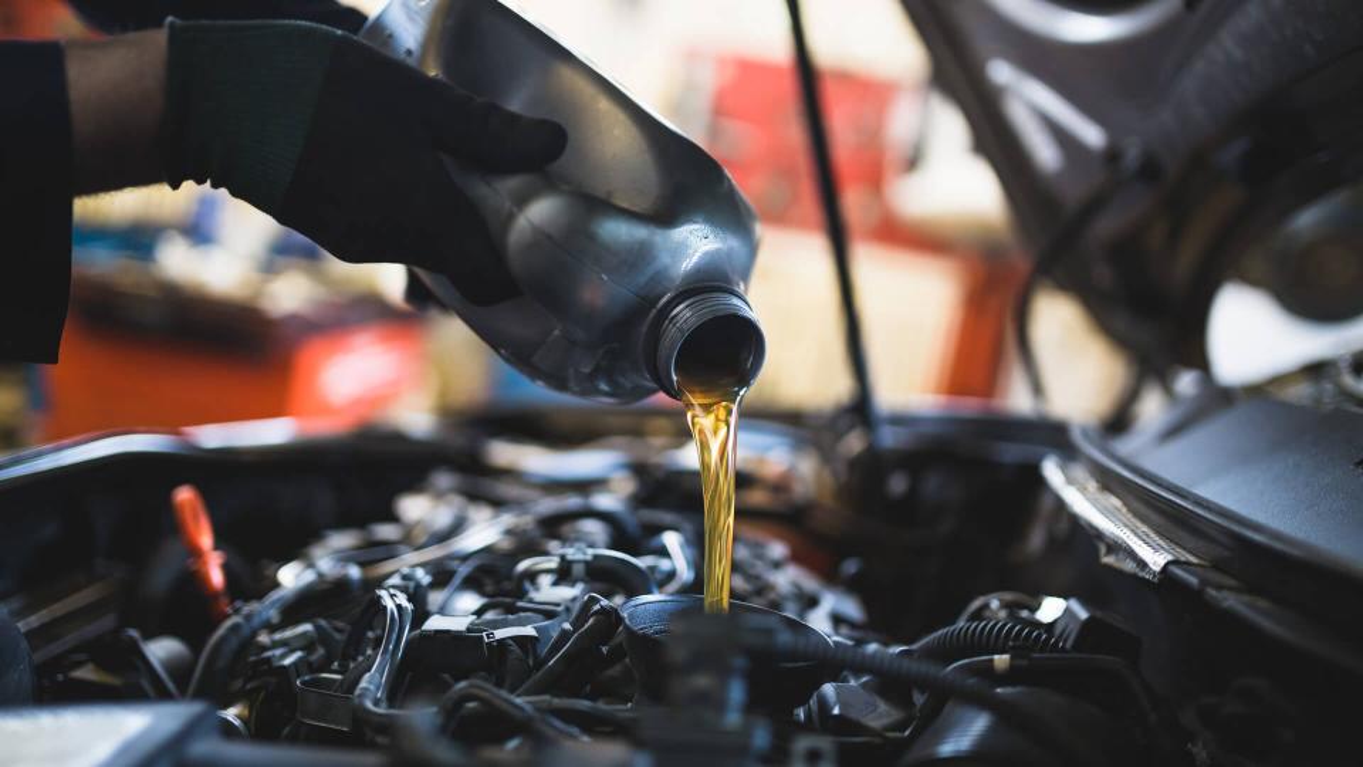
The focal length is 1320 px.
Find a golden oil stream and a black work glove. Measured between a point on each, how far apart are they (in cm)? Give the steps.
Golden oil stream: pixel (716, 485), depth ~ 67.5 cm
Black work glove: pixel (344, 144), depth ~ 60.7 cm
Offset in the image plane ~ 23.7 cm
Depth offset = 67.5 - 60.7 = 6.8 cm
Distance = sqrt(offset in the image plane**2 + depth offset**2) = sqrt(23.7**2 + 6.8**2) = 24.7 cm
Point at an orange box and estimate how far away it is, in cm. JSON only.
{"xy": [227, 378], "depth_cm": 202.7}
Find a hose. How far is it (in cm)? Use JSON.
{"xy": [984, 641], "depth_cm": 61.0}
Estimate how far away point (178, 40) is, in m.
0.59
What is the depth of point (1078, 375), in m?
3.00
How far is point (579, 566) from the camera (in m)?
0.72
